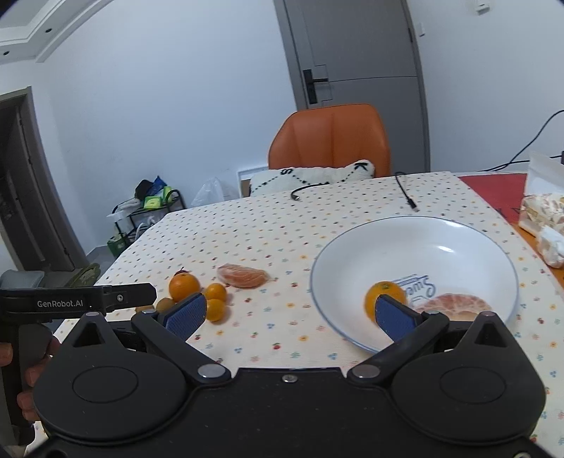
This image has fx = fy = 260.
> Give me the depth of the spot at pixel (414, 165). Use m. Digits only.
1.68
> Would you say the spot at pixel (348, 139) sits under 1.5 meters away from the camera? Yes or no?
yes
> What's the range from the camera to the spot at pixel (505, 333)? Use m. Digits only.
0.06
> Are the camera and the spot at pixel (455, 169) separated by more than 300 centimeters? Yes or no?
no
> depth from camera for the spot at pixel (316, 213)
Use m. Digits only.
0.46
